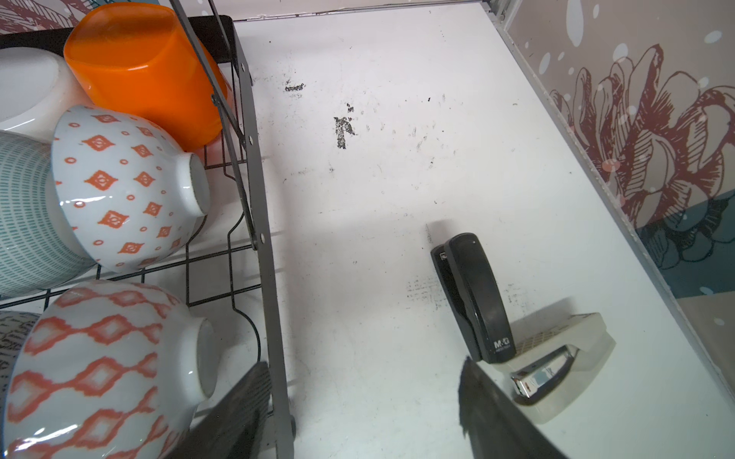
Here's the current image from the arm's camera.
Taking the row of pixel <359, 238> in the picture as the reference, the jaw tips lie below it.
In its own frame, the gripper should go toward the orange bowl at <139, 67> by 7.0 inches left and 4.0 inches up.
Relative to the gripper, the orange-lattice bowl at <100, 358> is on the left.
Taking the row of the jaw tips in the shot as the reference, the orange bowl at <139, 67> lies above it.
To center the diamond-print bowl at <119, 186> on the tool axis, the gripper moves 5.9 inches left and 1.4 inches up.
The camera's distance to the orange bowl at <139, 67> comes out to 8.0 inches.
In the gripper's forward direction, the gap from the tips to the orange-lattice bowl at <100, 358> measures 0.8 inches.
